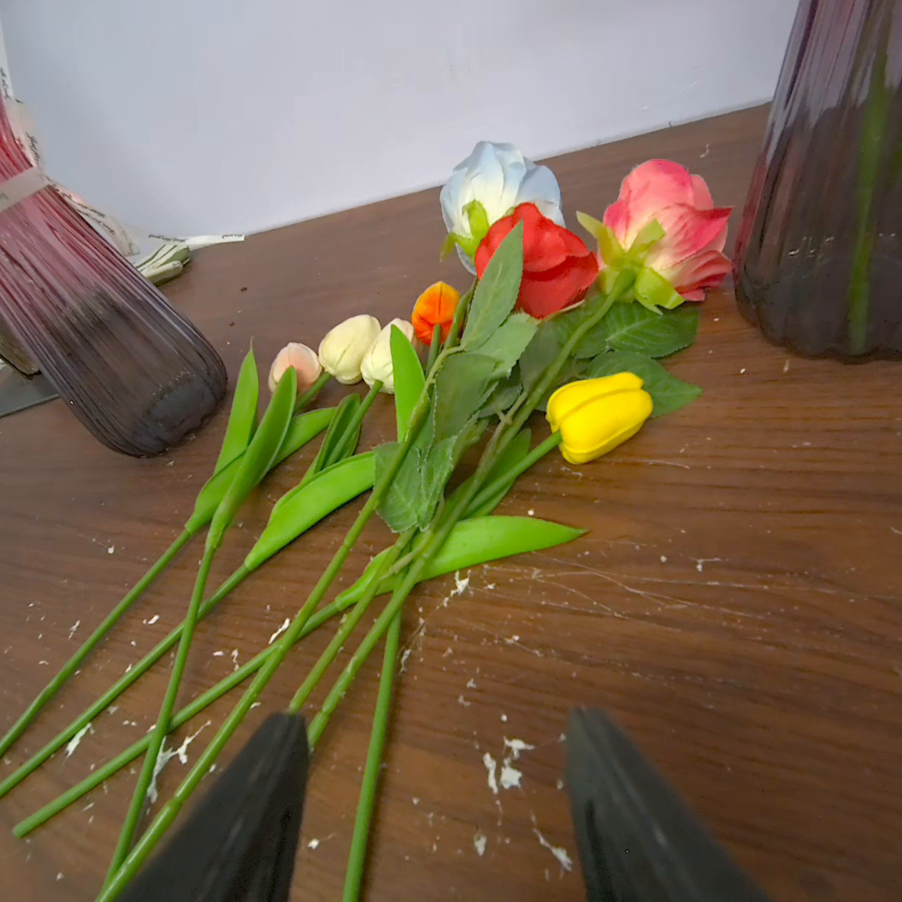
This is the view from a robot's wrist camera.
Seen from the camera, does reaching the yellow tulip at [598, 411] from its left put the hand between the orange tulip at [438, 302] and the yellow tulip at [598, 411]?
Yes.
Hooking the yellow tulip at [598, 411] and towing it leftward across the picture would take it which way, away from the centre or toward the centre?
Toward the centre.
